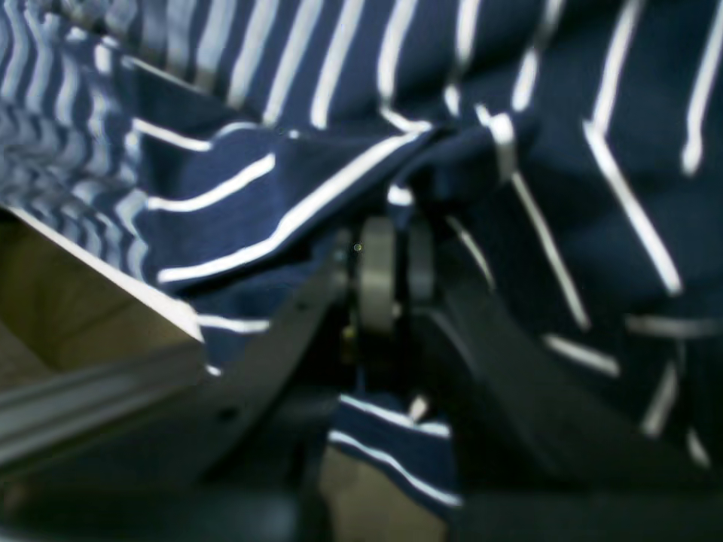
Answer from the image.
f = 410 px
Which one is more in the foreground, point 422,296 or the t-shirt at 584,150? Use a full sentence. In this photo, of point 422,296 and the t-shirt at 584,150, the one closer to the camera is point 422,296.
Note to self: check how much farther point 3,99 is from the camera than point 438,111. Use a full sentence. How much farther point 3,99 is than point 438,111 from the camera: 15.0 cm.
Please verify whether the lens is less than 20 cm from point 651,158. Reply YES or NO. YES
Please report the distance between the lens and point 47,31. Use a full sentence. In camera coordinates, point 47,31 has a depth of 26.4 cm.
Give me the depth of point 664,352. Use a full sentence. From the lens, point 664,352 is about 12.3 cm away.
